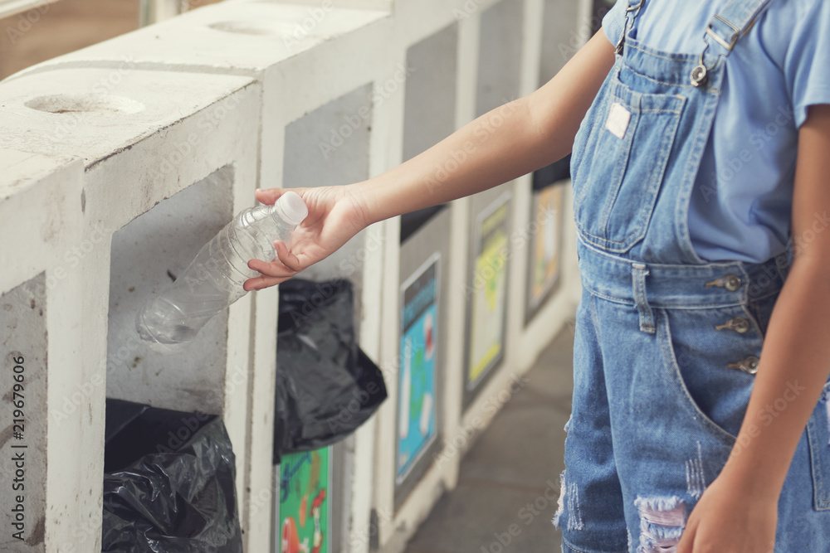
Prompt: Out of the colorful poster at x=417, y=366 and the overall chest pocket at x=622, y=162, which one is the farther away?
Response: The colorful poster.

Prompt: Which of these is bigger in the real scene: the overall chest pocket at x=622, y=162 or the colorful poster at x=417, y=366?
Response: The colorful poster.

